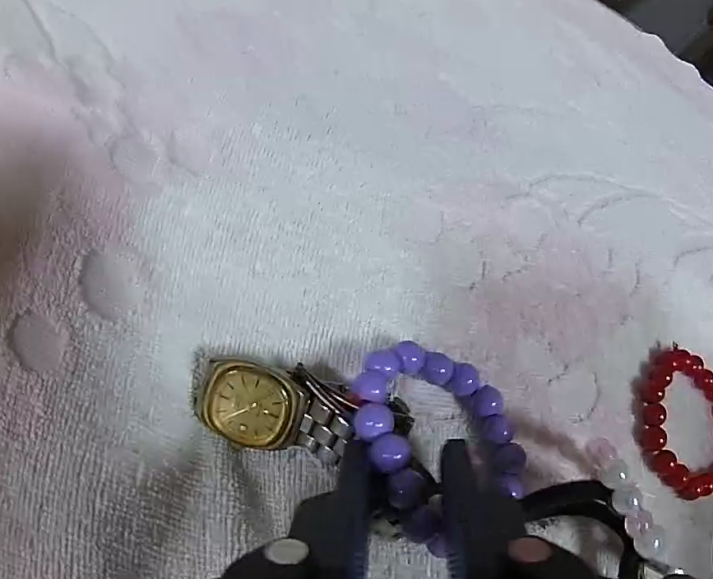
depth order the spot at pixel (595, 16) vs the spot at pixel (349, 387) - farther ... The spot at pixel (595, 16)
farther item, the spot at pixel (27, 371) vs the spot at pixel (496, 236) ... The spot at pixel (496, 236)
farther from viewpoint the spot at pixel (150, 317) vs the spot at pixel (331, 520) ... The spot at pixel (150, 317)
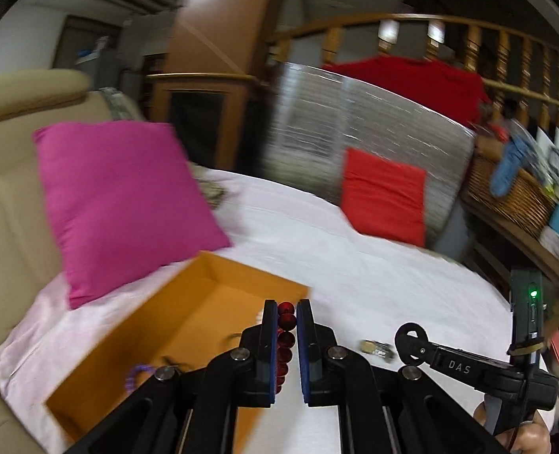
depth order the spot at pixel (240, 90) vs the spot at pixel (202, 366) - farther ... The spot at pixel (240, 90)
farther item, the spot at pixel (409, 190) vs the spot at pixel (251, 427) ... The spot at pixel (409, 190)
farther from viewpoint the spot at pixel (201, 243) vs the spot at pixel (349, 318) ... The spot at pixel (201, 243)
